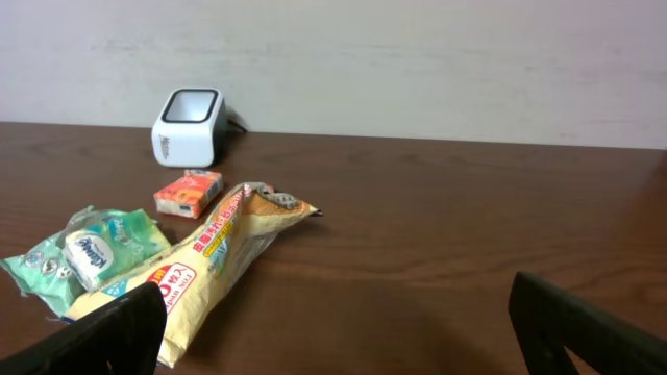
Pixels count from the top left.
[request] Would telling the robot to swing its gripper leftward in the camera frame send it toward it or away from it, with respect to the white barcode scanner?
[reply] toward it
[request] Which side edge of the image is the yellow snack bag seen at (195, 271) not close to, left or right?
[reply] right
[request] If you spun the picture half a turn, which of the teal packet seen at (109, 246) or the white barcode scanner would sit higher in the frame?
[reply] the teal packet
[request] If you index the photo as a matrix with rows counted from the top, does the white barcode scanner sit in a later row than the teal packet seen at (109, 246)?
[reply] no
[request] If a photographer sorted just the teal packet seen at (109, 246) and the white barcode scanner into near and far layers, would the white barcode scanner go in the background or the foreground?
[reply] the background
